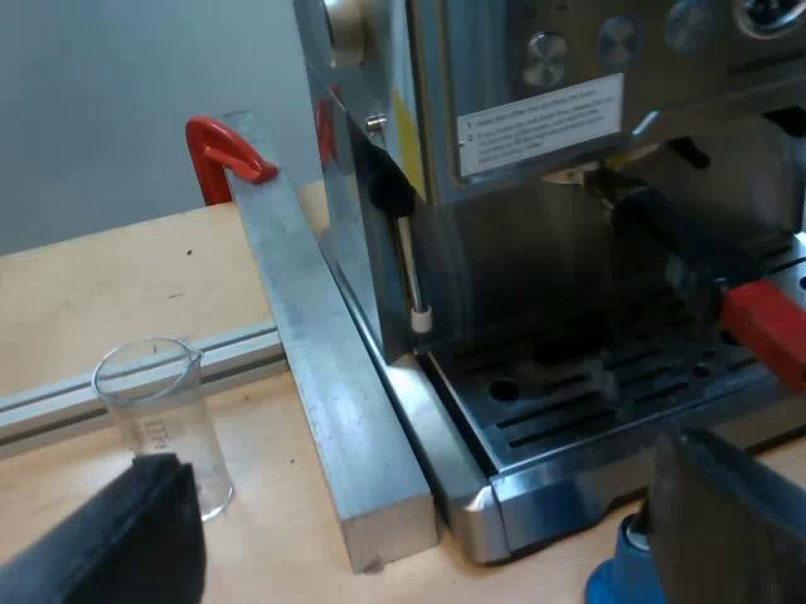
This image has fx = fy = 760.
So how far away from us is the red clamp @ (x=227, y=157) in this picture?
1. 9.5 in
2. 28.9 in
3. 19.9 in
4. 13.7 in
2. 28.9 in

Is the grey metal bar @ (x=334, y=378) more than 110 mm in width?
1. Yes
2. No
2. No

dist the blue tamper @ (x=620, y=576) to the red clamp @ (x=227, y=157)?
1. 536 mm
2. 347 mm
1. 536 mm

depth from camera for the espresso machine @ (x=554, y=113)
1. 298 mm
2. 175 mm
1. 298 mm

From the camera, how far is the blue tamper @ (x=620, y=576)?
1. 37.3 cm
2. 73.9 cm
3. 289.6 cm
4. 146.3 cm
1. 37.3 cm

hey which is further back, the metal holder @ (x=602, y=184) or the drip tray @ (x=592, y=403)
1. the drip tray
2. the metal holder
1. the drip tray

